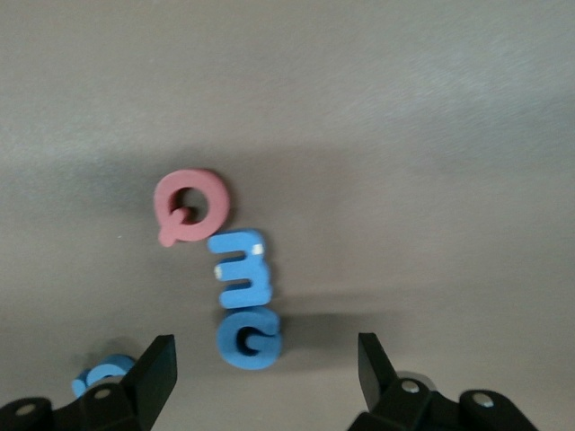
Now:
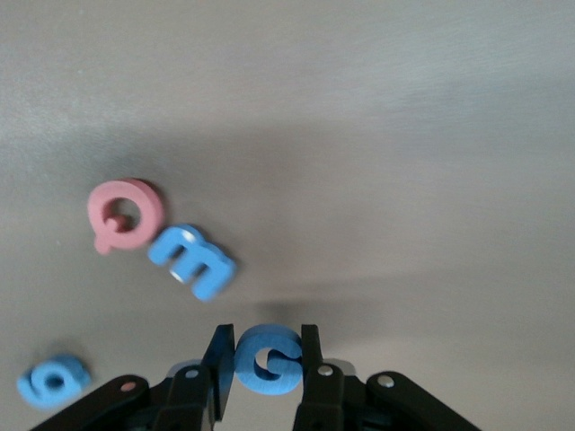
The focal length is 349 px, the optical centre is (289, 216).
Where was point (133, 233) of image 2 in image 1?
[198, 224]
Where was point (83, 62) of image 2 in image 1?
[155, 51]
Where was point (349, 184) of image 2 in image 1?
[425, 172]
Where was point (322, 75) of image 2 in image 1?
[398, 60]
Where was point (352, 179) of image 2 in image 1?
[428, 167]
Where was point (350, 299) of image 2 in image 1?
[423, 296]
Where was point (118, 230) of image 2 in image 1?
[183, 222]
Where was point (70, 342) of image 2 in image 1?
[126, 342]
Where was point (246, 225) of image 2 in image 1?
[315, 217]
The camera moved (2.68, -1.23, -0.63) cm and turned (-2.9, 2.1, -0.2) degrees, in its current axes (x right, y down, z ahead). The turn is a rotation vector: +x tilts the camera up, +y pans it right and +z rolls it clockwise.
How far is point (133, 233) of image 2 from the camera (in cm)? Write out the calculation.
Same point in image 1: (198, 224)
Lens distortion: small
Without the rotation = (198, 224) rotated by (2.9, -2.1, 0.2) degrees = (184, 206)
Parallax in x = 184 − 133 = 51 px
Pixels from centre = 184 − 289 = -105 px
Depth = (focal length × move right − pixels from centre × move ahead) ÷ parallax = (349 × 2.68 − (-105) × (-0.63)) ÷ 51 = (935.32 − 66.15) ÷ 51 = 869.17 ÷ 51 = 17.0 cm
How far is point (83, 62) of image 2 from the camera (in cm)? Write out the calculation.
Same point in image 1: (155, 51)
Lens distortion: small
Without the rotation = (155, 51) rotated by (2.9, -2.1, 0.2) degrees = (137, 26)
Parallax in x = 137 − 83 = 54 px
Pixels from centre = 137 − 289 = -152 px
Depth = (focal length × move right − pixels from centre × move ahead) ÷ parallax = (349 × 2.68 − (-152) × (-0.63)) ÷ 54 = (935.32 − 95.76) ÷ 54 = 839.56 ÷ 54 = 15.5 cm
